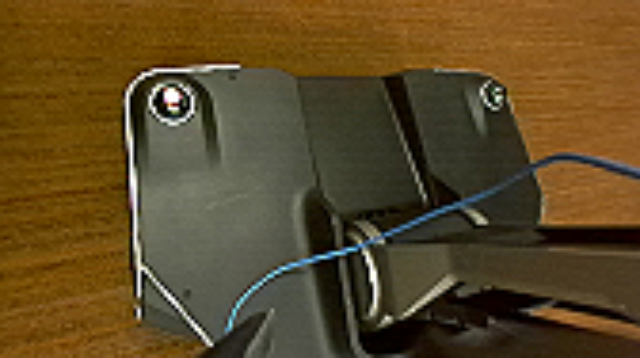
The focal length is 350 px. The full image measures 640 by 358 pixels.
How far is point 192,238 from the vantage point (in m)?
0.405

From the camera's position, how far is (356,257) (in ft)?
1.300

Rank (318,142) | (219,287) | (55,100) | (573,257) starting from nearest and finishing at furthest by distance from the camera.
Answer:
1. (573,257)
2. (219,287)
3. (318,142)
4. (55,100)

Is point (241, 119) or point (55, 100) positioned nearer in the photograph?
point (241, 119)

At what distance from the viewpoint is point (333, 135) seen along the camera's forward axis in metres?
0.543

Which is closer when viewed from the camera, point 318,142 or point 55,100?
point 318,142

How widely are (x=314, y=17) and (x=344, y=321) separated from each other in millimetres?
647

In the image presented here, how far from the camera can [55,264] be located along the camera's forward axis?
589 millimetres

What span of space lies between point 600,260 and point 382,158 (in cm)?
37.0

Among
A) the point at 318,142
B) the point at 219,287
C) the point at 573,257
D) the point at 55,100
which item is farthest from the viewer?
the point at 55,100

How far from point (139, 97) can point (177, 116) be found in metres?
0.049

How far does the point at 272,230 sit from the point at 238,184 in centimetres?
7.2

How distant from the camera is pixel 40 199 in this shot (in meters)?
0.594

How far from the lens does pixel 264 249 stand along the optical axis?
0.423 metres

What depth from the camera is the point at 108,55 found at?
0.679 metres

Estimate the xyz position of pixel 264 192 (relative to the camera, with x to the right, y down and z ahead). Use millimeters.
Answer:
(-71, 17, 444)

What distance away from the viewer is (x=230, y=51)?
735 millimetres

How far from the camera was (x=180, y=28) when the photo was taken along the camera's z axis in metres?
0.729

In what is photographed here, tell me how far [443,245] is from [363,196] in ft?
0.710

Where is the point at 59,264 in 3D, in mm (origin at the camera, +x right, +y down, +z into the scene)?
(-445, 146, 591)

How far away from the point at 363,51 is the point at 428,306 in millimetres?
593

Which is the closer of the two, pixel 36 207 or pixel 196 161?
pixel 196 161

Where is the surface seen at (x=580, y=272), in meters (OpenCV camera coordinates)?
(0.162, 0.058, 0.215)
